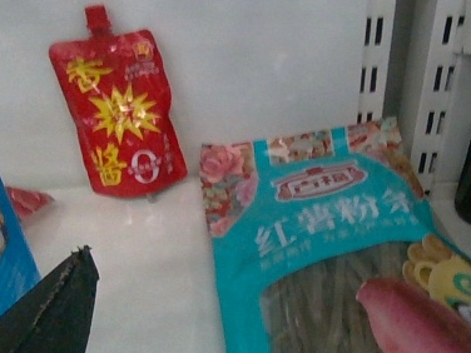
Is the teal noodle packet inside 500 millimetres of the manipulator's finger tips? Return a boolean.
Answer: true
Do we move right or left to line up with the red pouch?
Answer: left
